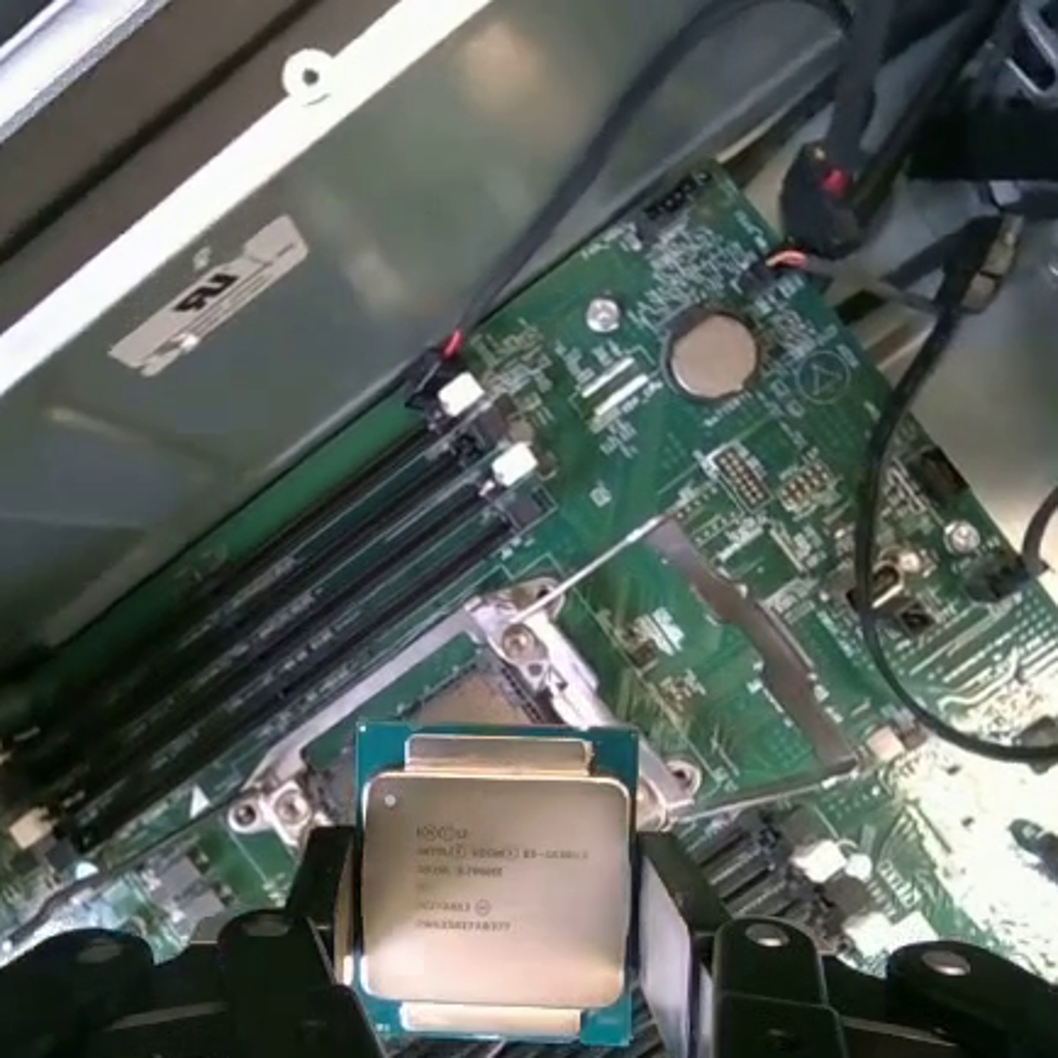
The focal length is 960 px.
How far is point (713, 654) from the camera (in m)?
0.238
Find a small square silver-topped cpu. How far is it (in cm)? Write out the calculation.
Location: (498, 842)
Edge pixels: (364, 867), (630, 876)
Size in the image = sqrt((630 - 364)**2 + (876 - 867)**2) = 266 px
Physical size ~ 3.8 cm
Distance = focal length * physical size / size in the image = 960 * 3.8 / 266 = 13.7 cm
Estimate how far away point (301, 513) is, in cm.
24.4
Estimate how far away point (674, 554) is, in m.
0.238
